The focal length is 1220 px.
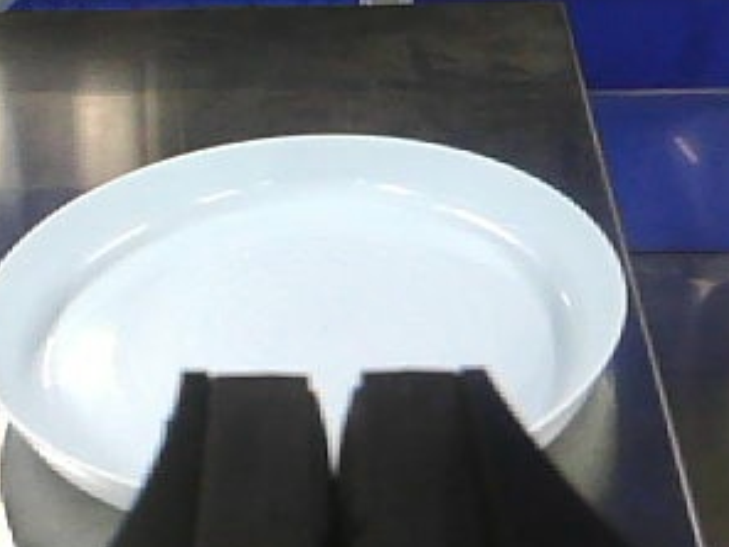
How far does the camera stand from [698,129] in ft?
3.529

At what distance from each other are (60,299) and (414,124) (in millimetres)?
171

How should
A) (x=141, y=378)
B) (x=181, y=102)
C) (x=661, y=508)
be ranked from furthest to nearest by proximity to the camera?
(x=181, y=102), (x=141, y=378), (x=661, y=508)

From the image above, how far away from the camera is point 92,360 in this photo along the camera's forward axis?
0.357m

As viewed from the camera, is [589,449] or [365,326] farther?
[365,326]

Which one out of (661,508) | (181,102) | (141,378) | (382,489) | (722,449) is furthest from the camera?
(722,449)

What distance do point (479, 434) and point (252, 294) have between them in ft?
0.921

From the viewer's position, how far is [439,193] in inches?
16.30

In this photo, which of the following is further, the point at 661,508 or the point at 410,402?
the point at 661,508

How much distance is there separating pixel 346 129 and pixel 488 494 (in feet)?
1.294

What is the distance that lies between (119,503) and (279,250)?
0.121 metres

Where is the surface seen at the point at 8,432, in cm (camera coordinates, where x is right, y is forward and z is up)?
(-9.6, 33.5, -4.2)

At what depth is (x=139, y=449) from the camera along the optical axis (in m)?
0.326

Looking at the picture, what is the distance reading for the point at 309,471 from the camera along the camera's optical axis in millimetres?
99

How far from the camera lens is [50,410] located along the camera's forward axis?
333mm

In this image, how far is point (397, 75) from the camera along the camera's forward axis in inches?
20.77

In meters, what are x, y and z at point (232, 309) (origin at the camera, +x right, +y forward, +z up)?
(-0.040, 0.375, -0.011)

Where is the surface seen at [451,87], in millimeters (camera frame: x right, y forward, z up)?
(37, 512, 78)

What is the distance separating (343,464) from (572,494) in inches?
0.72

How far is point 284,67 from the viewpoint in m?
0.539

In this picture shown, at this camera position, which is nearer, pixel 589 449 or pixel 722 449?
pixel 589 449

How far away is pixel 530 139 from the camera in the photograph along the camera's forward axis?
468 mm

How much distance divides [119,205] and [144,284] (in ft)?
0.106
